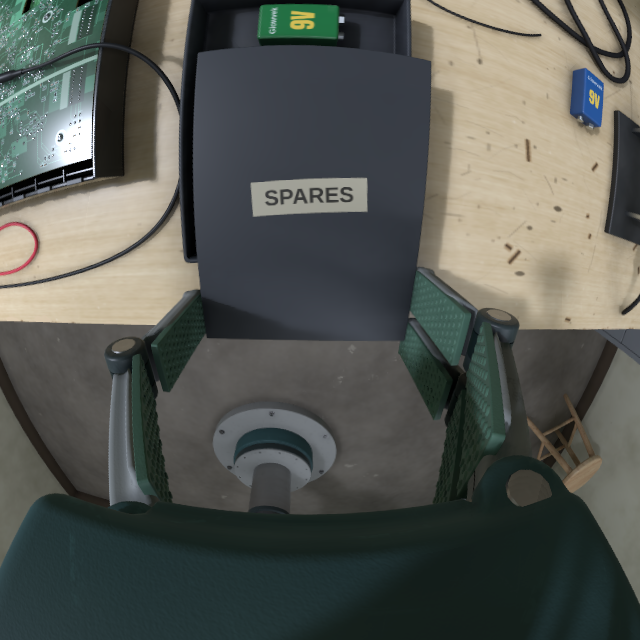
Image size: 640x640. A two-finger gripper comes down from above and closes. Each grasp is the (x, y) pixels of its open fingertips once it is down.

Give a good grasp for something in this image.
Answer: [[568, 57], [588, 143]]

